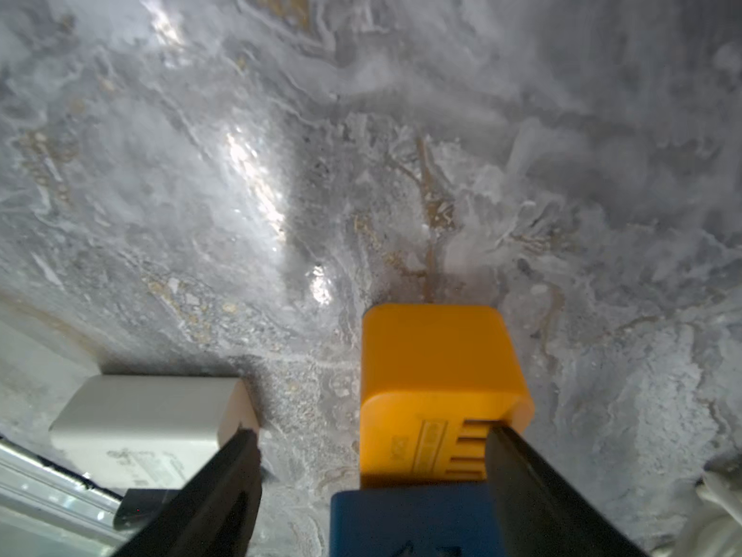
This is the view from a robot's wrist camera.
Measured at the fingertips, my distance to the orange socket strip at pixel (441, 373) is 3.3 centimeters.
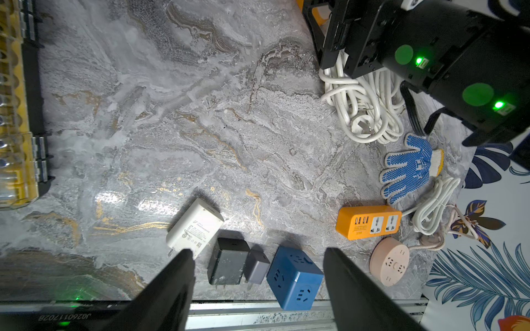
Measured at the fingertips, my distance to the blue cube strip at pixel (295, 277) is 22.1 centimeters.
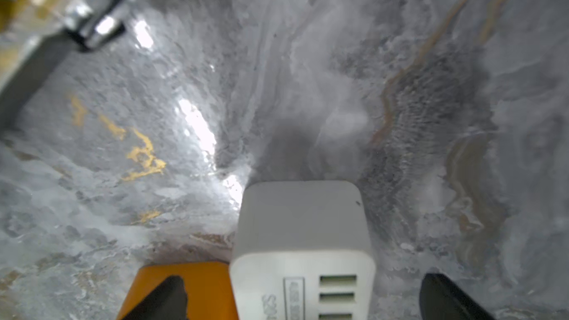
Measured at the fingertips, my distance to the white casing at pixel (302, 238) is 1.9 centimeters.
